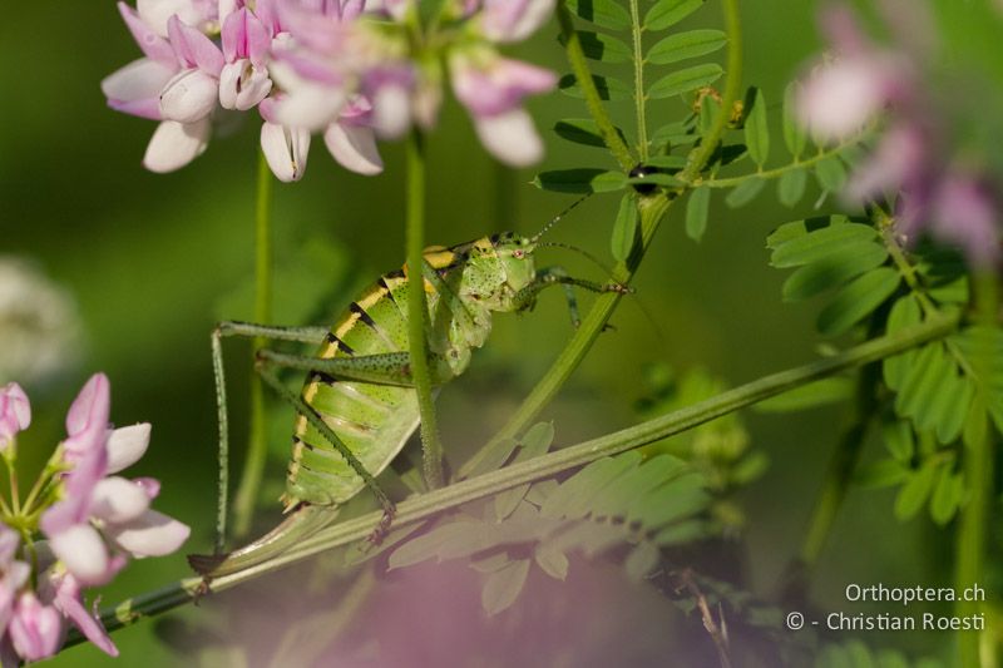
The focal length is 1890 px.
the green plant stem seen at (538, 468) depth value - 15.2 cm
